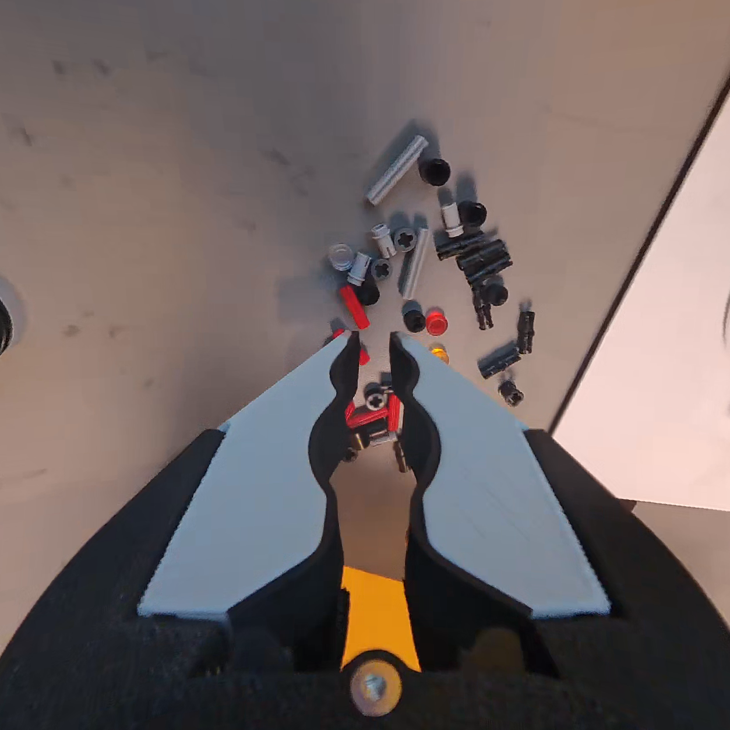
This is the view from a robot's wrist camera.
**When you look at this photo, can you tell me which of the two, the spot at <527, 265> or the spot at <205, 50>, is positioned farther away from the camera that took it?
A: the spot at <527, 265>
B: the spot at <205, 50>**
A

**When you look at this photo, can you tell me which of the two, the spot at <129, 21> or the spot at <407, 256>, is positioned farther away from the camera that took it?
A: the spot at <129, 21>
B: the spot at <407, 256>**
B

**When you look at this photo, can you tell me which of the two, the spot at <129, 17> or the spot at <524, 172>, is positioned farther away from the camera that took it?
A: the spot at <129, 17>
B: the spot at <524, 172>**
B

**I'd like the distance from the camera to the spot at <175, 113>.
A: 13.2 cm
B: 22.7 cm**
A

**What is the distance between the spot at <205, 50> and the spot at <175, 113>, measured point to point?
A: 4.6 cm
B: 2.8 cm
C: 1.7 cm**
C

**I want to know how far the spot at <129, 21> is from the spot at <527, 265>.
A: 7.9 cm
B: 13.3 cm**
B

